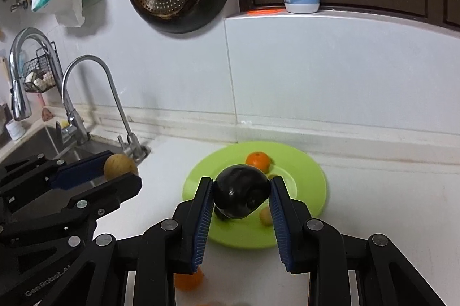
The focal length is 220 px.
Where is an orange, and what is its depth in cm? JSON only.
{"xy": [260, 160], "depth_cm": 35.5}
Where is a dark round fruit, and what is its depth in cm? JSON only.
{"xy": [241, 188], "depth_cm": 10.8}
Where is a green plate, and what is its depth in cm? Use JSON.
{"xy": [305, 181], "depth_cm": 32.9}
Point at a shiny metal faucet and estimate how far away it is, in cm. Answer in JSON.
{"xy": [76, 131], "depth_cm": 53.6}
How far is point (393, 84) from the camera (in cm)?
30.1
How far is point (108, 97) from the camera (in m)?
0.563
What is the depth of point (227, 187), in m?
0.110
